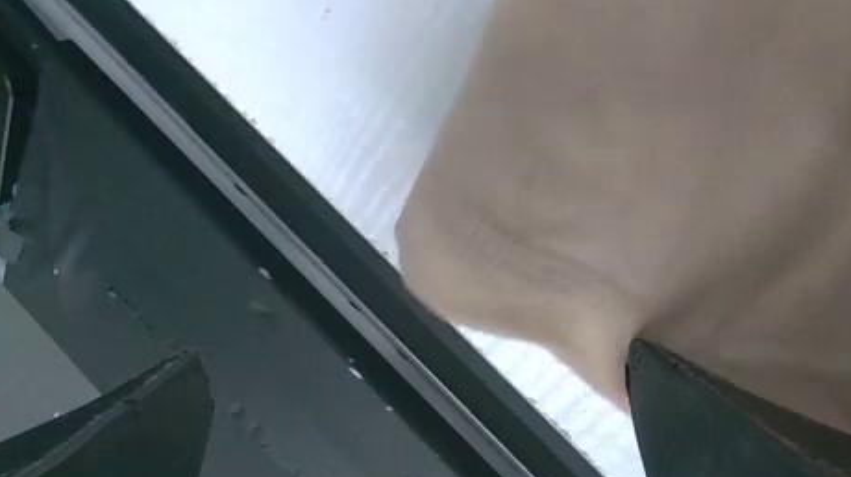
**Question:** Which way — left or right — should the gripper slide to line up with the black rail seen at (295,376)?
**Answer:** Left.

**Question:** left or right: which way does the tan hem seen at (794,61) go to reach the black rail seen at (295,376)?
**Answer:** Left.

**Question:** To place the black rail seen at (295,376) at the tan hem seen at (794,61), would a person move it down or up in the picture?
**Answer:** Up.

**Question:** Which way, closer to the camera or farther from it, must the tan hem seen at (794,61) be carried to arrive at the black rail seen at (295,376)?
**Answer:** Farther.

